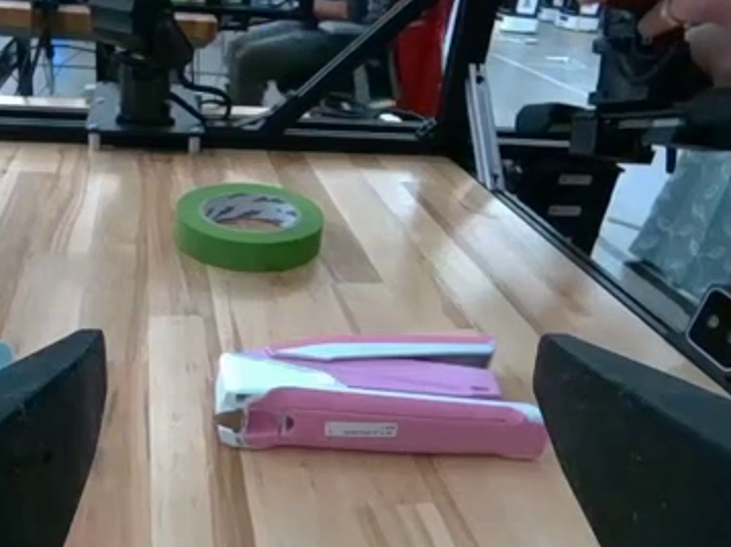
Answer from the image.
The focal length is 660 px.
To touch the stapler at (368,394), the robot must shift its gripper 0.038 metres right, 0.121 metres down and 0.193 metres forward.
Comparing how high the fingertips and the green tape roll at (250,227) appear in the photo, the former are lower.
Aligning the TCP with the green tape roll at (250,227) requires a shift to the left.
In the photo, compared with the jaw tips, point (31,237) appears higher.
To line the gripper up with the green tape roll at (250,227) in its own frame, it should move 0.028 metres left and 0.105 metres down.
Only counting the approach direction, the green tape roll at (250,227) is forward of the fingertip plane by 0.428 metres.
